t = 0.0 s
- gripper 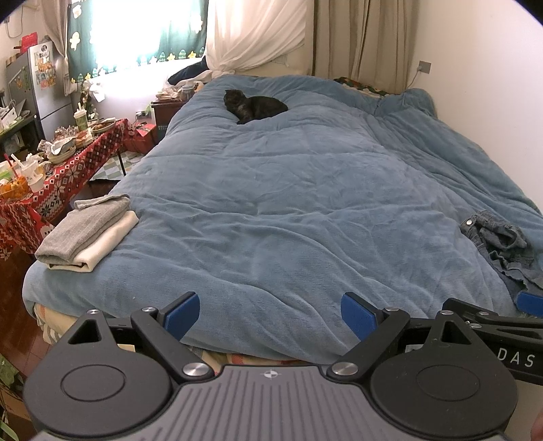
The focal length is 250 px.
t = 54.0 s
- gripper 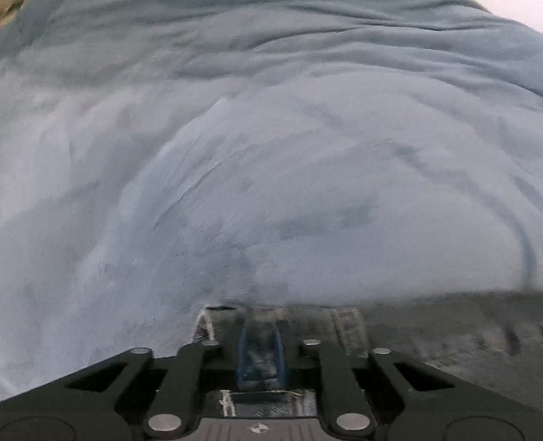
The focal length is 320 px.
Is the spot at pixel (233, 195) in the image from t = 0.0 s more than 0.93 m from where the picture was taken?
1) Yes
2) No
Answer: 2
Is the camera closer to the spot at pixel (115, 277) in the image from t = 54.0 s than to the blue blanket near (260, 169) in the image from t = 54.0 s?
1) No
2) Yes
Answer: 2
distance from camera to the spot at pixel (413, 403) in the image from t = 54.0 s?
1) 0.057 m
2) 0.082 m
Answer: 1
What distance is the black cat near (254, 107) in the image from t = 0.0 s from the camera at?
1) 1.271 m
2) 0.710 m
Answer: 1
